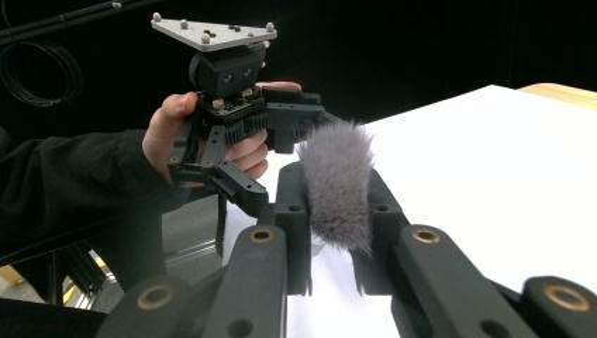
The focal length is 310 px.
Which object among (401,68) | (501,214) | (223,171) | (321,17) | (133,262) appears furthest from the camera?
(401,68)

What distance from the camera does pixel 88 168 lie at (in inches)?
12.46

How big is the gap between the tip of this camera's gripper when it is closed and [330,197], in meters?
0.031

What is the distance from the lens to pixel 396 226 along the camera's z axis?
7.6 cm

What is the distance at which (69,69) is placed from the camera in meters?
1.050

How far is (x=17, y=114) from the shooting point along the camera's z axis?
1.099 metres

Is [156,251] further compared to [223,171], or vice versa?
[156,251]

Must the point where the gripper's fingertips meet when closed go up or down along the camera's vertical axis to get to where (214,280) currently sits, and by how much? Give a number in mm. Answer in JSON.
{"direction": "down", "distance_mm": 18}

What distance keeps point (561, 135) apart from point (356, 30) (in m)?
0.871

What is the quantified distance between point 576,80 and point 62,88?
184.6cm

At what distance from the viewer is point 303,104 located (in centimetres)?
26.5

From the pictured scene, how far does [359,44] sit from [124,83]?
86.9 cm

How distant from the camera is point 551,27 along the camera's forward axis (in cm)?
108.7

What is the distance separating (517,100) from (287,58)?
790 millimetres

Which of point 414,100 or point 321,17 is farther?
point 414,100

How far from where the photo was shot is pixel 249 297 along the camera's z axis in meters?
0.052

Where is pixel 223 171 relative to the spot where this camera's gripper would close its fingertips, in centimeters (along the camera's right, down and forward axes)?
(-5.5, -0.5, 7.6)

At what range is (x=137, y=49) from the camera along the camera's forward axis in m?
1.062

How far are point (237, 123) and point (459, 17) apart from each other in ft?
4.008

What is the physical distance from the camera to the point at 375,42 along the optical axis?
1.128m

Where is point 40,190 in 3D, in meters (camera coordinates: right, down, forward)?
(-0.282, 0.025, 0.332)

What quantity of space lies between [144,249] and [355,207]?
429 mm

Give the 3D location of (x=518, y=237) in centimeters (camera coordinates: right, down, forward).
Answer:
(18.8, 5.9, 25.8)

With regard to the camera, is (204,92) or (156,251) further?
(156,251)

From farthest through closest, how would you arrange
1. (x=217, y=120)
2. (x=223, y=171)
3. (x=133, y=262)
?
(x=133, y=262) > (x=217, y=120) > (x=223, y=171)

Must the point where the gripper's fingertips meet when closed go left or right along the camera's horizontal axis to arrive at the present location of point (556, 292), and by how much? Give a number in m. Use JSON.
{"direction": "right", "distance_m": 0.038}

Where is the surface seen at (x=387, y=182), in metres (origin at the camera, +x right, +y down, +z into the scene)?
(0.109, 0.018, 0.372)
